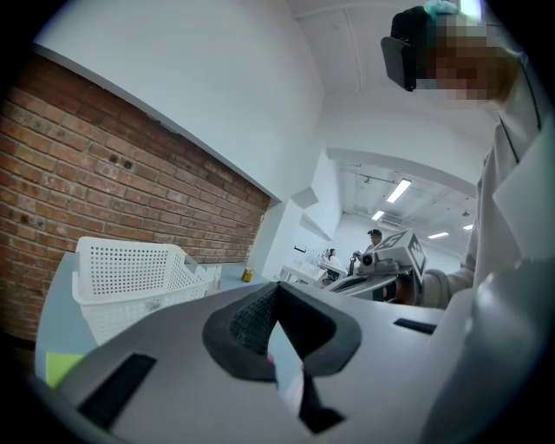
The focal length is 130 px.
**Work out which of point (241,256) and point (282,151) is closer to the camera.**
point (282,151)

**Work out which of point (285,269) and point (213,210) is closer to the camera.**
point (213,210)

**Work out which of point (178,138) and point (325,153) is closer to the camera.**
point (178,138)

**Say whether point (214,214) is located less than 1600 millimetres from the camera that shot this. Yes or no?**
yes

